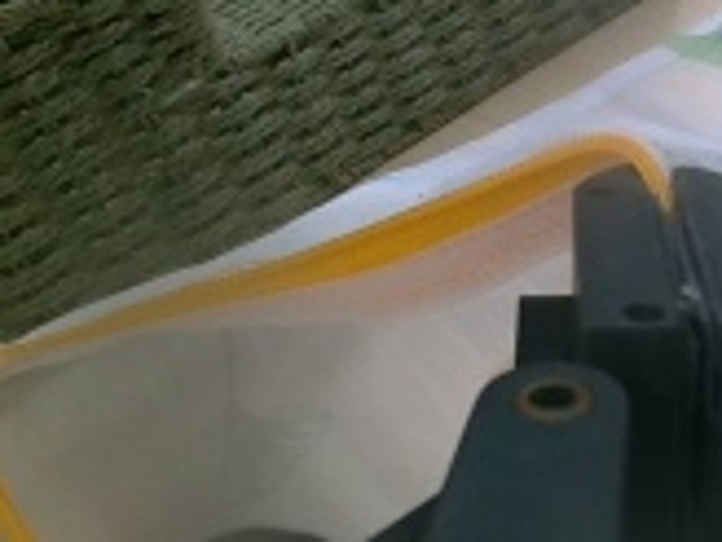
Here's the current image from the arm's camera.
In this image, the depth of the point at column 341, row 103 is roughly 37.2 cm.
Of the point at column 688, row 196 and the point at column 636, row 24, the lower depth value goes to the point at column 688, row 196.
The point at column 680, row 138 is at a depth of 35.9 cm.
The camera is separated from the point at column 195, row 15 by 32.5 cm.
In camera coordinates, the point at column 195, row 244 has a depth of 36.7 cm.
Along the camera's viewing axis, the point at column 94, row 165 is 33.4 cm out.
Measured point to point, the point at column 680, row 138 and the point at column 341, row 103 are 13.2 cm apart.
